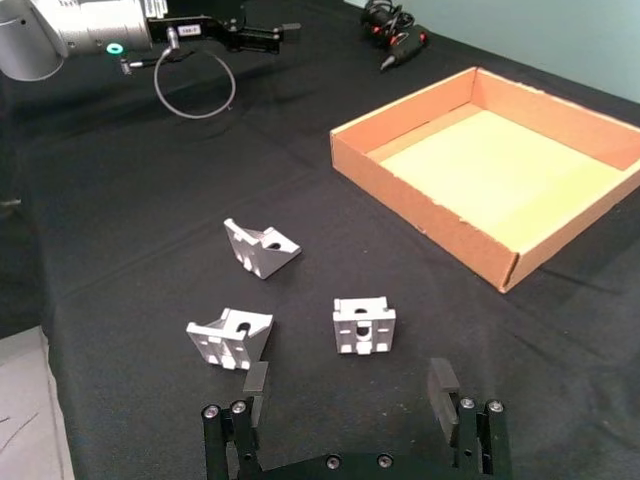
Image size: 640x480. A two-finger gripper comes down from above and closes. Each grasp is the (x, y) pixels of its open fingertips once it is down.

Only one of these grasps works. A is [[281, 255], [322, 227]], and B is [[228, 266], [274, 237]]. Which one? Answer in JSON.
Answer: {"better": "B", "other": "finger_hits_object"}

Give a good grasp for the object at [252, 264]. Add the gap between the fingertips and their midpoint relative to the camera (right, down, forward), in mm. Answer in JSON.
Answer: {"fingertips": [[222, 253], [294, 260]], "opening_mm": 57, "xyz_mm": [-46, 12, 297]}

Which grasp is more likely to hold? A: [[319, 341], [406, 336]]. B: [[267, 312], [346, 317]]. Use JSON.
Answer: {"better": "A", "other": "slips"}

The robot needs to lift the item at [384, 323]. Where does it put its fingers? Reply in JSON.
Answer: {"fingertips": [[320, 339], [405, 344]]}

